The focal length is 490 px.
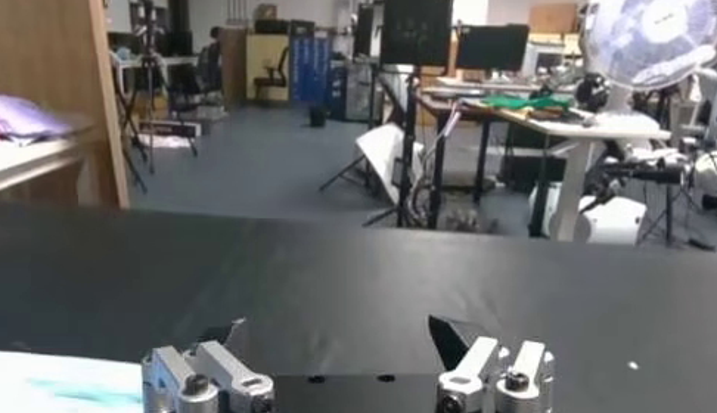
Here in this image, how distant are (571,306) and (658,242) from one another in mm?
2632

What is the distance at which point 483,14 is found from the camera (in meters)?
6.022

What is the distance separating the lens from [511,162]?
375.4cm

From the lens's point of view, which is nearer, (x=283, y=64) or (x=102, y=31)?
(x=102, y=31)

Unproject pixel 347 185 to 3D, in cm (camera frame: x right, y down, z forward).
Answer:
(-8.9, -15.6, 359.4)

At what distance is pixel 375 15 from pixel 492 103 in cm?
119.6

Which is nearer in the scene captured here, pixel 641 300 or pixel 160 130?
pixel 641 300

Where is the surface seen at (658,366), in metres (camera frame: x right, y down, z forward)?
(0.227, 0.122, 0.387)

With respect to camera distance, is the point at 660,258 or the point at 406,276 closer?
the point at 406,276

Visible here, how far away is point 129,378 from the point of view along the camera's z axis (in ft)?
1.051

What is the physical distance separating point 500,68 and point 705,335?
11.701 ft

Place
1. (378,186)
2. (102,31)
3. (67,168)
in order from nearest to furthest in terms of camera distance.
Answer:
(102,31)
(67,168)
(378,186)

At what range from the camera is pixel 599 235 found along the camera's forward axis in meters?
2.558

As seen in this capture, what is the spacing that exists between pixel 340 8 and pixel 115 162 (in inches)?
258.30

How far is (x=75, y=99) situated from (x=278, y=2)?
6.139 m

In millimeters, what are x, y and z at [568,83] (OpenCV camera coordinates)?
(1163, -685, 2821)

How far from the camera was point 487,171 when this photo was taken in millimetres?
3909

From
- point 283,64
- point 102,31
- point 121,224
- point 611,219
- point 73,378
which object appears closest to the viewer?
point 73,378

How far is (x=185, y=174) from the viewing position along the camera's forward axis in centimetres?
365.0

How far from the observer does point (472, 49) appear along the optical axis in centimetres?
370.1

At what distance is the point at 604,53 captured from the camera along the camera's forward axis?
1.423 meters

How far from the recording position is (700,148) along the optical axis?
4.476 ft

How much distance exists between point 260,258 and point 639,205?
2.633 metres
